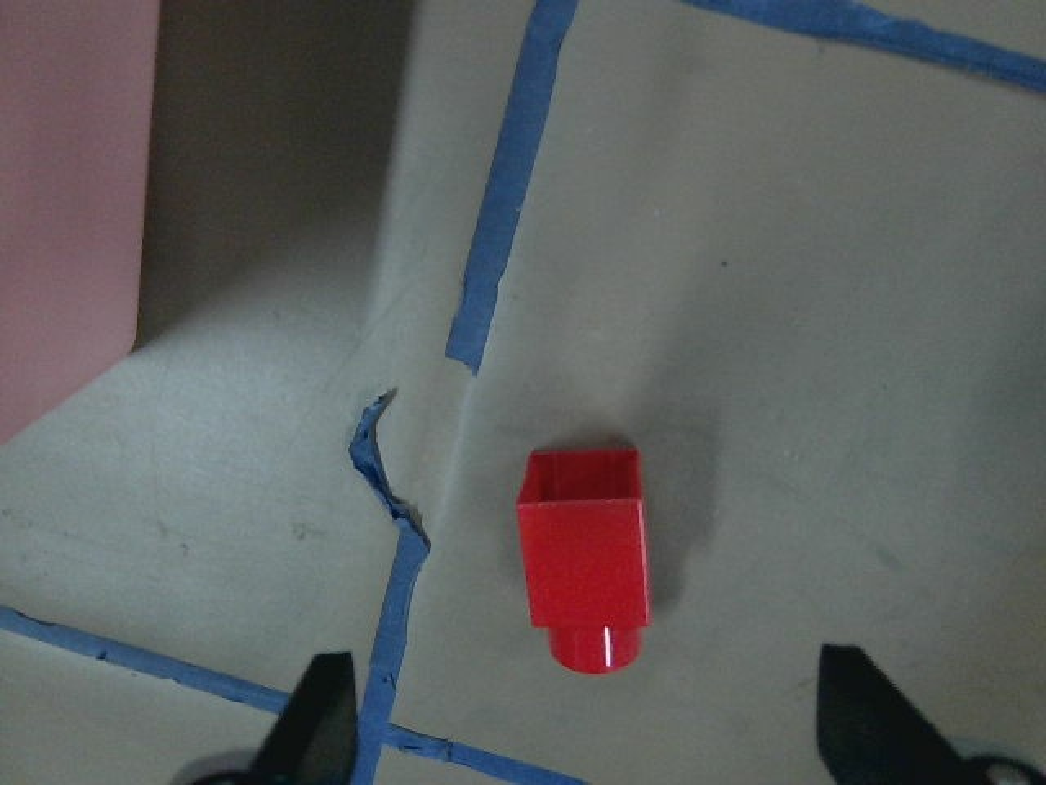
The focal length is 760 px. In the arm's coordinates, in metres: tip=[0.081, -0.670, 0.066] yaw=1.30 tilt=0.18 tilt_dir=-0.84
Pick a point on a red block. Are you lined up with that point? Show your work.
Red block: pixel (582, 532)
Going straight down, the gripper lands at: (586, 580)
Offset right in the image ~ -0.001 m
Offset up in the image ~ 0.013 m
Image right, in the arm's axes = (cos(yaw), sin(yaw)) = (cos(1.30), sin(1.30)) = (0.267, 0.964)
Image up, in the arm's axes = (-sin(yaw), cos(yaw)) = (-0.964, 0.267)
Move = offset right * image right + offset up * image up = -0.001 * (0.267, 0.964) + 0.013 * (-0.964, 0.267) = (-0.013, 0.003) m
Target = tip + move = (0.081, -0.670) + (-0.013, 0.003) = (0.068, -0.667) m
Distance to move = sqrt((-0.013)**2 + 0.003**2) = 0.013 m
Lined up (within 0.02 m)? 0.013 < 0.02, so yes
